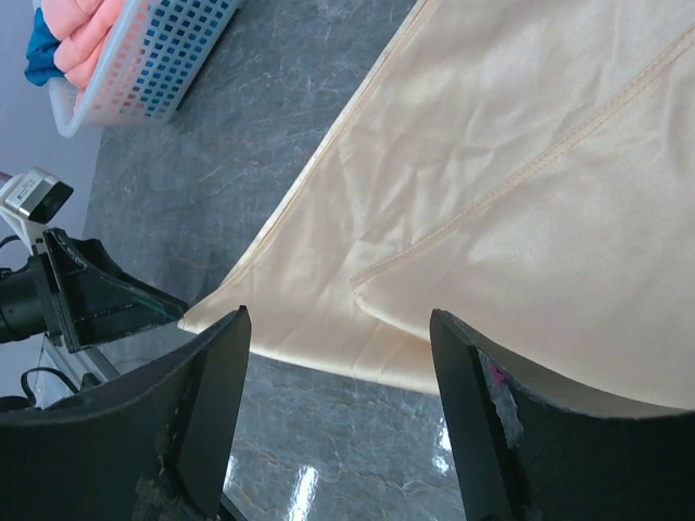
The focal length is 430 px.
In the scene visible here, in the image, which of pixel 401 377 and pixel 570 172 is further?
pixel 401 377

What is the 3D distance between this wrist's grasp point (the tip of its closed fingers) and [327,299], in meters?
0.172

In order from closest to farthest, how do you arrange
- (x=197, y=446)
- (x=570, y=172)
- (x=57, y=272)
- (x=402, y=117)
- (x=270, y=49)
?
(x=197, y=446)
(x=570, y=172)
(x=402, y=117)
(x=57, y=272)
(x=270, y=49)

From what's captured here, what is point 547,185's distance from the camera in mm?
227

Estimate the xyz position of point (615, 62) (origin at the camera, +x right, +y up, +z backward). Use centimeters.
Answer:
(13.5, 10.0, -21.1)

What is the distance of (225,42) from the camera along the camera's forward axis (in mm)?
443

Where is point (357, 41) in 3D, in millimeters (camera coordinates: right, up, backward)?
(9, 169, -324)

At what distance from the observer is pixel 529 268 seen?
0.229m

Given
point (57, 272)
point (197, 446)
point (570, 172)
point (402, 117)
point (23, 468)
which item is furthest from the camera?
point (57, 272)

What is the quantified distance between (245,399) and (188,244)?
18.1cm

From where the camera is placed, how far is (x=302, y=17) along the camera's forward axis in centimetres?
36.7

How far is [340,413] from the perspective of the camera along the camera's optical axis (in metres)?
0.306

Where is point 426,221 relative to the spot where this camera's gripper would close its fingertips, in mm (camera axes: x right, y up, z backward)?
(54, 46, -124)

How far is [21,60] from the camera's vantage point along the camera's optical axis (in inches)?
23.44

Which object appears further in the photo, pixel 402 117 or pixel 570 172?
pixel 402 117

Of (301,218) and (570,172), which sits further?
(301,218)

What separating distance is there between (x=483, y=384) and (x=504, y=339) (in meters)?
0.151

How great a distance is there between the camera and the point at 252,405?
1.210 feet

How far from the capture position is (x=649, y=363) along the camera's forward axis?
0.192 m

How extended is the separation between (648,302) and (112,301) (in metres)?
0.370

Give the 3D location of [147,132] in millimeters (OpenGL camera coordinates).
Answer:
(-255, 166, -543)

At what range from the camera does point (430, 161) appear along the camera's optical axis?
0.274 metres

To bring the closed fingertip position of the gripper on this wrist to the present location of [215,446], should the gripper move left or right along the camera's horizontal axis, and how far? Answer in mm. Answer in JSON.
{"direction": "left", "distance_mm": 32}

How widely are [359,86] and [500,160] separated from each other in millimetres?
129

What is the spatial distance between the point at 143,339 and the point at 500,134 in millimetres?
451

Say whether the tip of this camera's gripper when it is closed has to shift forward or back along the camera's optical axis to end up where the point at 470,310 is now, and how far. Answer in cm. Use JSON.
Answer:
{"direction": "forward", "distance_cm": 9.9}

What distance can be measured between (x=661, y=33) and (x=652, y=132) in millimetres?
47
